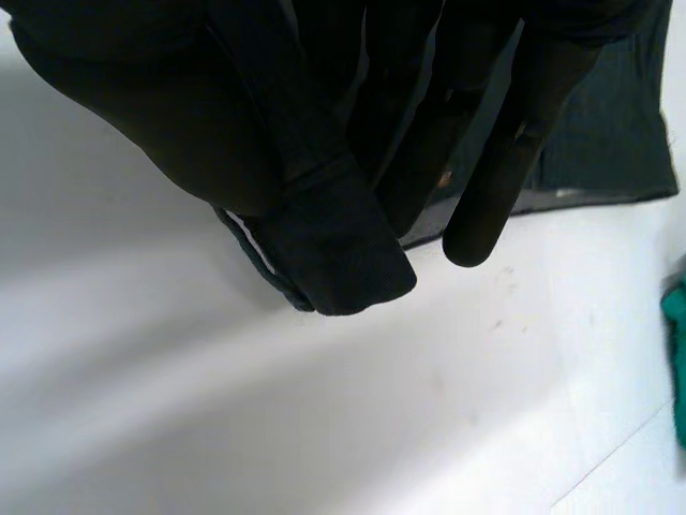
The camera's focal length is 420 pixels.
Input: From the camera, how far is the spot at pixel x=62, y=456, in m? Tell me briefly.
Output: Roughly 0.154 metres from the viewpoint.
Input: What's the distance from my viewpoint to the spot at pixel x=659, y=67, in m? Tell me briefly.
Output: Somewhere near 0.343 metres.
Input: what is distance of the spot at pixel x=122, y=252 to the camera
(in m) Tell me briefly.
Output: Approximately 0.165 metres.
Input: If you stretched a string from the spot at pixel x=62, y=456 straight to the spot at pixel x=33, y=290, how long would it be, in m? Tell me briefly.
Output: I get 0.062 metres.
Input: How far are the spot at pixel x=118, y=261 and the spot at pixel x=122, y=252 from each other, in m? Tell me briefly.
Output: Around 0.004 metres.
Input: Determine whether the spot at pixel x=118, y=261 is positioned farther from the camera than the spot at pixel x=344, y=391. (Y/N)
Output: N.
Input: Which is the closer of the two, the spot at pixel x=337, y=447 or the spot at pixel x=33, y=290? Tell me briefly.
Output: The spot at pixel x=33, y=290.
